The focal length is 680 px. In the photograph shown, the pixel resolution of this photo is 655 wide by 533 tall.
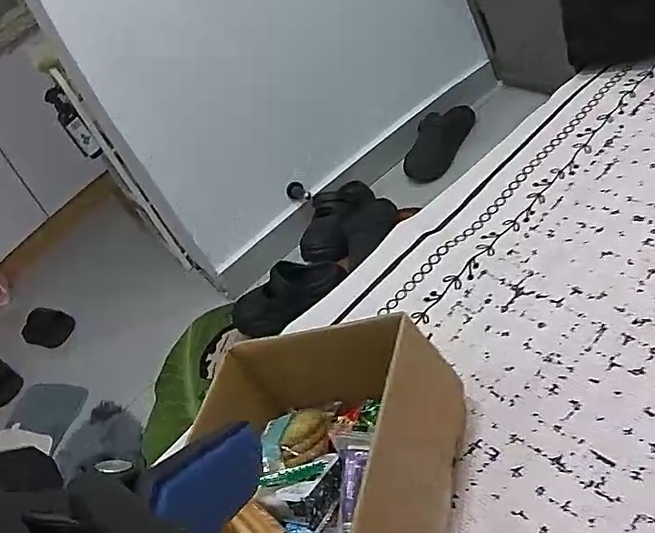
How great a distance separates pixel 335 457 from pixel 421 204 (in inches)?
45.07

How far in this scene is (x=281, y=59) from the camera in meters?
1.481

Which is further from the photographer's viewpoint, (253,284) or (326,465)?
(253,284)

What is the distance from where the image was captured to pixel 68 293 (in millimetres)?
2084

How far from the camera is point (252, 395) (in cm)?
49.5

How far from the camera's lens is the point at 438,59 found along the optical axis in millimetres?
1675

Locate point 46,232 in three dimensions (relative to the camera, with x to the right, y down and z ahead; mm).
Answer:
(-1097, -126, 2467)

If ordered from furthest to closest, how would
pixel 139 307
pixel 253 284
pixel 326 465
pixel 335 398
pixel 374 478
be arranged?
pixel 139 307, pixel 253 284, pixel 335 398, pixel 326 465, pixel 374 478

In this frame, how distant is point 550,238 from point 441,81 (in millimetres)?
1262

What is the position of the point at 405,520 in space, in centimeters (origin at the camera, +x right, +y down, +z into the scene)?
(3.7, 13.5, 34.1)

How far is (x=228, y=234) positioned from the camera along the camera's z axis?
1560 mm

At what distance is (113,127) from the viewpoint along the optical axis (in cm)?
137.2

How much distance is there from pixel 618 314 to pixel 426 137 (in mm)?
1224

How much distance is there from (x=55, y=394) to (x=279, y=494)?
1.443 metres

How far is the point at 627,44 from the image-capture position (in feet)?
2.033

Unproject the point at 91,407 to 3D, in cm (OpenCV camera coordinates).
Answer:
(-57.9, 33.1, 154.1)

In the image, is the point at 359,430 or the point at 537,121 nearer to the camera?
the point at 359,430

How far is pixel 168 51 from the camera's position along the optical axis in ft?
4.454

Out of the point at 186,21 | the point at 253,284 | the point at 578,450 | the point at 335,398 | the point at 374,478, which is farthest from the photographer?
the point at 253,284

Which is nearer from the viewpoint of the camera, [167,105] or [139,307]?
[167,105]

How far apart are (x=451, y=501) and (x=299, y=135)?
1248mm

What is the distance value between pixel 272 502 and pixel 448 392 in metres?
0.138

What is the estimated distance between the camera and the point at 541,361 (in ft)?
1.464
